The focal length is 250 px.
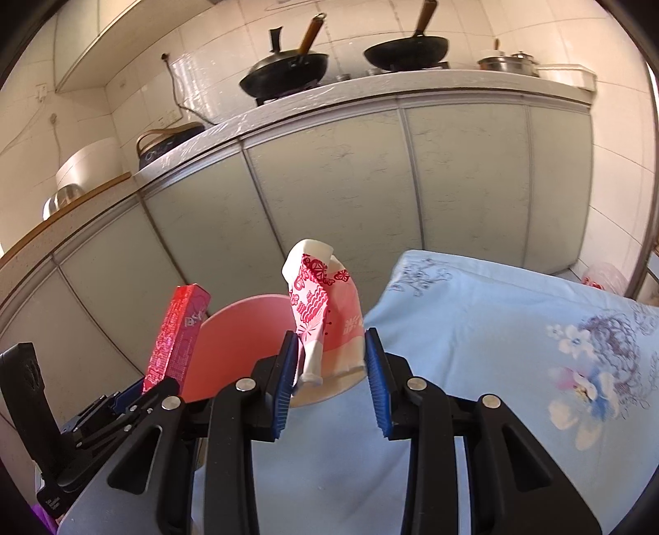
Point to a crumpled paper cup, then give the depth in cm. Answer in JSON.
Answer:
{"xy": [325, 312], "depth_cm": 11.5}

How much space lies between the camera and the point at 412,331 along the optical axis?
267mm

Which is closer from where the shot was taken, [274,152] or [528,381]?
[528,381]

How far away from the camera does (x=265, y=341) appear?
1.363 ft

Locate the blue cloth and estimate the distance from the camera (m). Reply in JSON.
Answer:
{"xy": [494, 329], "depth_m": 0.232}

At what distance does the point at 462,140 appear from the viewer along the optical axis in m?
0.515

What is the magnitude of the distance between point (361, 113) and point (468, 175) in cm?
32.0

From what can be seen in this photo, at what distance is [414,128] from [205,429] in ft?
2.111

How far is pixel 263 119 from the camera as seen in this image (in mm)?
493

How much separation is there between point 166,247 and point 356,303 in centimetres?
79.2

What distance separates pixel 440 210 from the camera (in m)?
0.627

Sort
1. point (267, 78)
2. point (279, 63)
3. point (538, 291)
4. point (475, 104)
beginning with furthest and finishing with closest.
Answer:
1. point (267, 78)
2. point (279, 63)
3. point (475, 104)
4. point (538, 291)

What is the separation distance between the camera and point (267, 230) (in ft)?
2.198

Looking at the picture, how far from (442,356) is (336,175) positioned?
1.603 ft

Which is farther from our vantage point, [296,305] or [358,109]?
[358,109]

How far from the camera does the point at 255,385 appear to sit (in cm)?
7.7

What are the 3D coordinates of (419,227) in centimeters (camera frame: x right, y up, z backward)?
(24.4, 12.0, -66.0)

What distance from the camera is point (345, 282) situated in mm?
131

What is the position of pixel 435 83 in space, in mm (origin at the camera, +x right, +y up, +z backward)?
(245, 437, -430)
